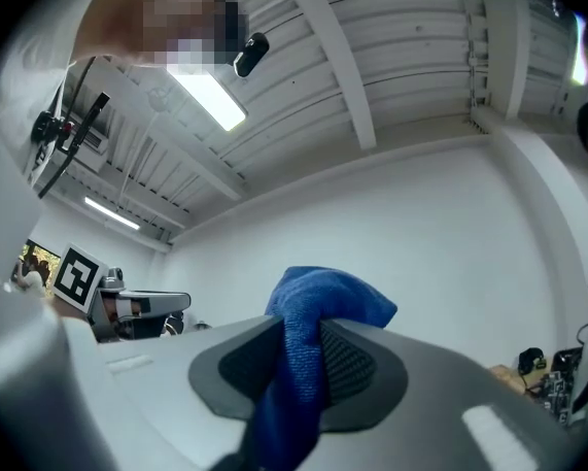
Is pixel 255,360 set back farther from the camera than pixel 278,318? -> nope
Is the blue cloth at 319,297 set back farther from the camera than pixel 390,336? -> yep
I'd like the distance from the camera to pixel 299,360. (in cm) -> ~8.4 cm
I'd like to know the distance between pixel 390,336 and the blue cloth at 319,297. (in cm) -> ~5.0 cm
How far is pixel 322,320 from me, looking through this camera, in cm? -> ~9.5 cm
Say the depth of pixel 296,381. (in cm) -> ~7.8 cm
